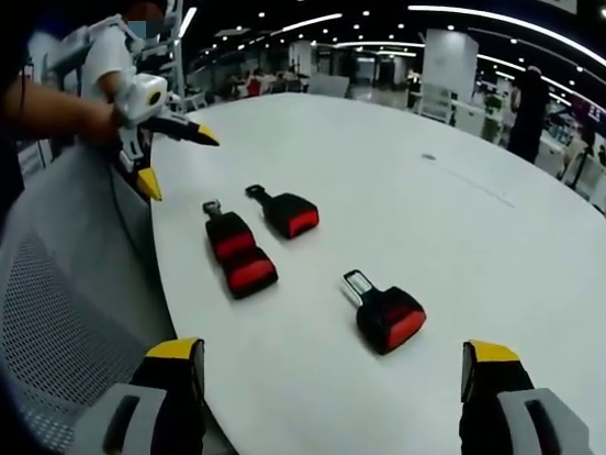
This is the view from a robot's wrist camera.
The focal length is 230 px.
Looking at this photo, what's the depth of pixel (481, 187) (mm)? around 421 millimeters
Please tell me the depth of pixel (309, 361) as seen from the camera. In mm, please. around 181 millimeters
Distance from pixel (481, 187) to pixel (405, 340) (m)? around 0.449 meters
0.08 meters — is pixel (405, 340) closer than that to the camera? no
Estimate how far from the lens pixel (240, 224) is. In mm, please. around 282 millimeters
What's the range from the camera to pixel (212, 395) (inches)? around 6.0 inches
